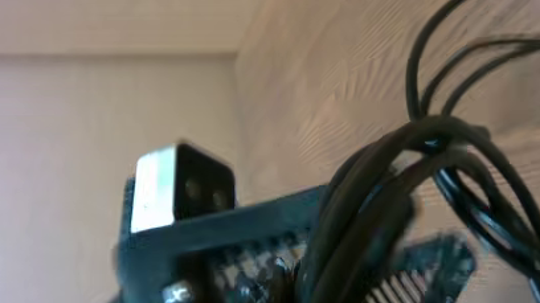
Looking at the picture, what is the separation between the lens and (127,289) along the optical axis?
12.0 centimetres

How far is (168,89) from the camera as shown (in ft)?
3.168

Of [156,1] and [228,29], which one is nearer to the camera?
[156,1]

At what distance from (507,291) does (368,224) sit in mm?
284

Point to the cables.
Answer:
[351,246]

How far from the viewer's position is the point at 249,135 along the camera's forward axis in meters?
0.972

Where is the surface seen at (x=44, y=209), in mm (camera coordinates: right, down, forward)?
(-423, 108, 865)

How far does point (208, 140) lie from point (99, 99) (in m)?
0.237

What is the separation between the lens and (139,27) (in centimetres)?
81.0

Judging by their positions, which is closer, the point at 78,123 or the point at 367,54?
the point at 367,54

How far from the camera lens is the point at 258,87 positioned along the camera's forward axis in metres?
0.857

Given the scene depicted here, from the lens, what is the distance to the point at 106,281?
2.855 feet

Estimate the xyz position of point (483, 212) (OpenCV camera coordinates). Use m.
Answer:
(0.074, 0.021, 0.144)

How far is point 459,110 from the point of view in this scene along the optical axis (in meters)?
0.332

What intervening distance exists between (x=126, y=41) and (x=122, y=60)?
0.089 m

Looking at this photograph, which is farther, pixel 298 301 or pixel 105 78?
pixel 105 78

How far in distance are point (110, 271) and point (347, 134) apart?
0.588 metres

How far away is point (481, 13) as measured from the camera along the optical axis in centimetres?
29.6
